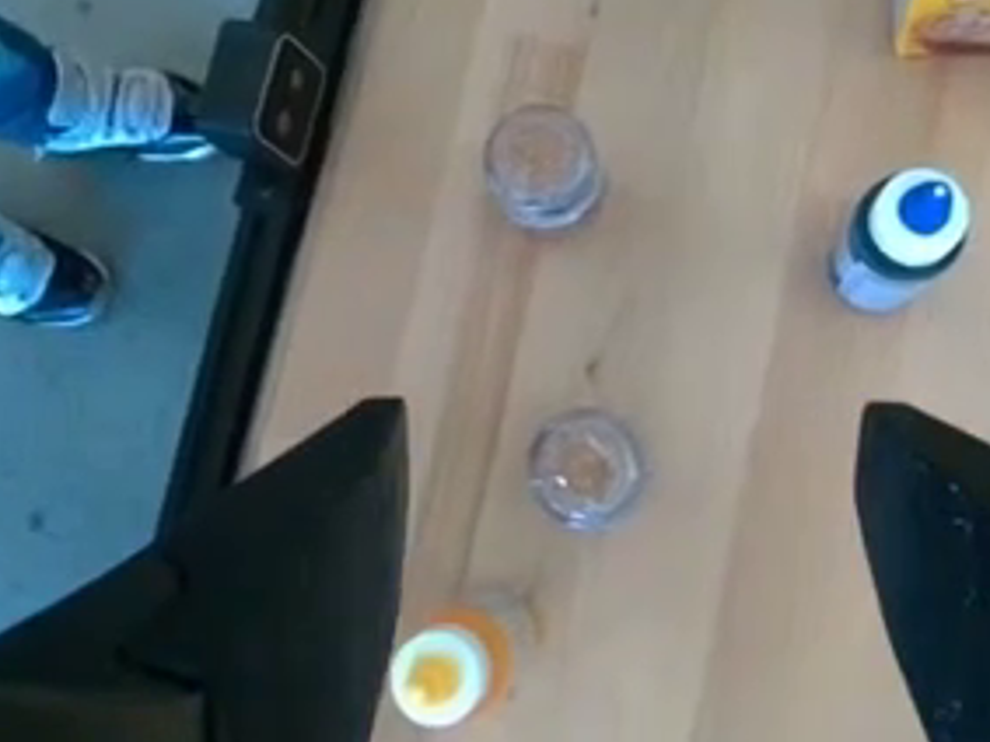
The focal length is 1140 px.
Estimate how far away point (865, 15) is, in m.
0.449
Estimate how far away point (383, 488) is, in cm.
9.2
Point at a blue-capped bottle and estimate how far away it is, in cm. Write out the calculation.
Location: (904, 243)
Opposite edges: (862, 202), (936, 277)
Span in the image = √((936 − 862)² + (277 − 202)²) = 105 px
True span ≈ 3.1 cm
Distance = focal length × true span / span in the image = 1140 × 3.1 / 105 = 33.7 cm
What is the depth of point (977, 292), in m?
0.423
